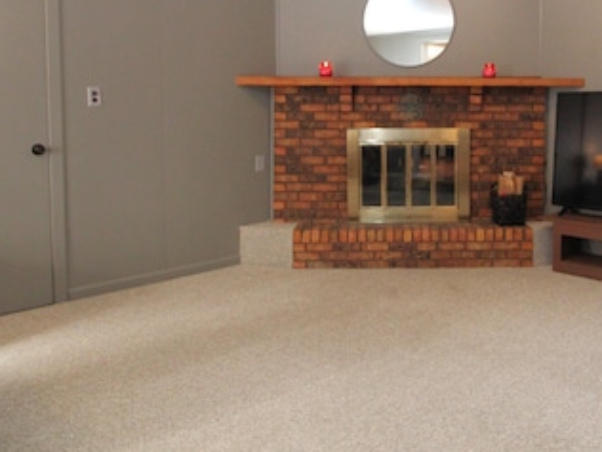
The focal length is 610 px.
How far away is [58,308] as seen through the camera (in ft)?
13.2

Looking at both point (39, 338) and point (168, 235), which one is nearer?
point (39, 338)

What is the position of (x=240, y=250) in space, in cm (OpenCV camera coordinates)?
(-44, 18, 493)

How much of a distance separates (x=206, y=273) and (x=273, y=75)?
1623mm

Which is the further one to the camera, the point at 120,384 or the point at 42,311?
the point at 42,311

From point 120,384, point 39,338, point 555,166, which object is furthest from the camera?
point 555,166

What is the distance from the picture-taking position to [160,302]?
13.3ft

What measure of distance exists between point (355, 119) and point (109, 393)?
9.19ft

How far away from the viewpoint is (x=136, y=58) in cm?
420

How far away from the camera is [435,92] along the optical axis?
471 centimetres

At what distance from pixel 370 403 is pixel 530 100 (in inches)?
124

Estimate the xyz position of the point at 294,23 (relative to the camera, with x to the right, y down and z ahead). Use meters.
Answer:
(-0.05, -1.63, 4.87)

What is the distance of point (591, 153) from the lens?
4238 mm

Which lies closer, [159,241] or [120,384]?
[120,384]

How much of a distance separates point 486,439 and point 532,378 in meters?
0.58

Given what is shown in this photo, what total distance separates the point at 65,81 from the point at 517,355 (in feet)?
10.1

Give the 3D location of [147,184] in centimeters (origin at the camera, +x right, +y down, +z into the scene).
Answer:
(-103, -30, 440)

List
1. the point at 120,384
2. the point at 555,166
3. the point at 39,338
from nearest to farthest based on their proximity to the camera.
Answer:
1. the point at 120,384
2. the point at 39,338
3. the point at 555,166

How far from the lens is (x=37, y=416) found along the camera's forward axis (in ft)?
8.63

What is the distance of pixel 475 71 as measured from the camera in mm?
4811

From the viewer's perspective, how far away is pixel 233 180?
4.83 metres

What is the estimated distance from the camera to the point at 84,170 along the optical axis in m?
4.11

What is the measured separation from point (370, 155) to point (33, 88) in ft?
7.77
